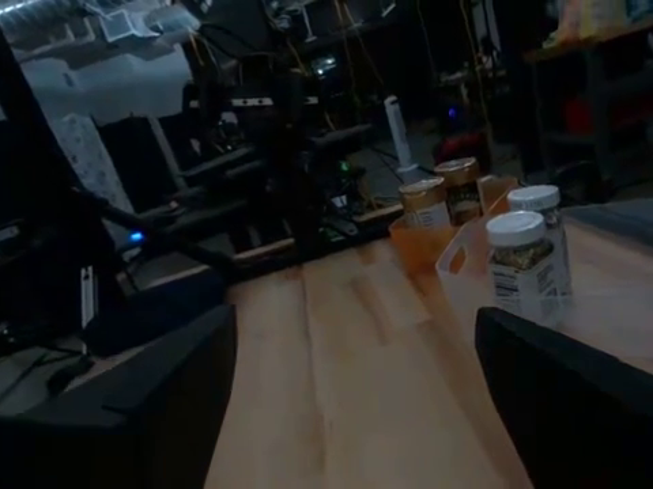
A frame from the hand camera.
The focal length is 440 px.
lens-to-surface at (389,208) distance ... 91.5 centimeters
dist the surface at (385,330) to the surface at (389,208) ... 47.1 centimeters
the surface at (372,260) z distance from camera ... 68.5 centimeters
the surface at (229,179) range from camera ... 117.8 centimeters
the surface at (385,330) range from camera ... 48.0 centimeters
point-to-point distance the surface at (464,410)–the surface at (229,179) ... 96.6 centimeters
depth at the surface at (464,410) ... 33.5 centimeters
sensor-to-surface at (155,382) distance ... 6.7 centimeters
